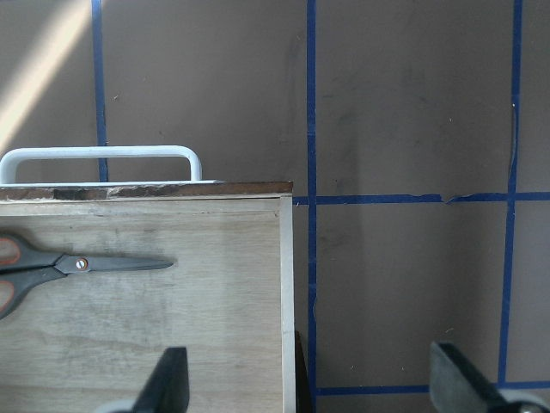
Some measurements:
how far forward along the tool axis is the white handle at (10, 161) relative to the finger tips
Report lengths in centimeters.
Roughly 17.1 centimeters.
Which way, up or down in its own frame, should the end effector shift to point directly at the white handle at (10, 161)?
The gripper should go up.
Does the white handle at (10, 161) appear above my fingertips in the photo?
Yes.
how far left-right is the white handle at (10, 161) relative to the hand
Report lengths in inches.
Approximately 9.1 inches to the left.
